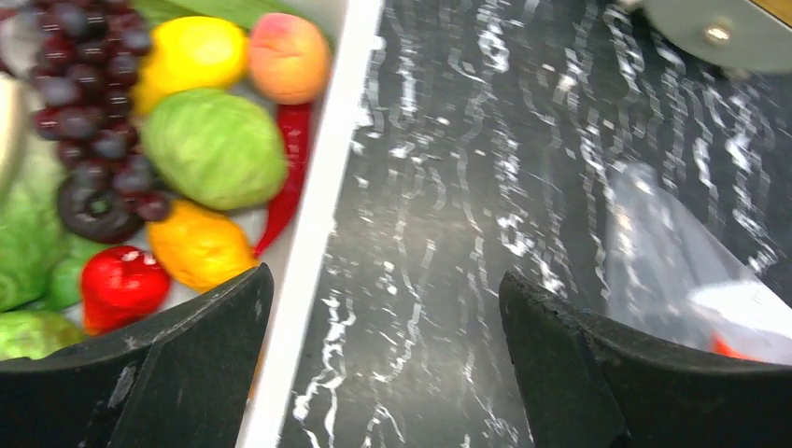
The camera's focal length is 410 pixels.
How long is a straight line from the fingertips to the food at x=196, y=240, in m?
0.20 m in a straight line.

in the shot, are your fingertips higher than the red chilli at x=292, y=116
No.

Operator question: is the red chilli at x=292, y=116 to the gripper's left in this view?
Yes

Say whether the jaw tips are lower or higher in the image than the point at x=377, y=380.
The jaw tips are higher in the image.

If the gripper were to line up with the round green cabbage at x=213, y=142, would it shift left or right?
left

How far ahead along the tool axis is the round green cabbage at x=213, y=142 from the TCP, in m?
Close to 0.13 m.

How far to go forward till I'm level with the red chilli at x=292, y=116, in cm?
21 cm along the approach axis.

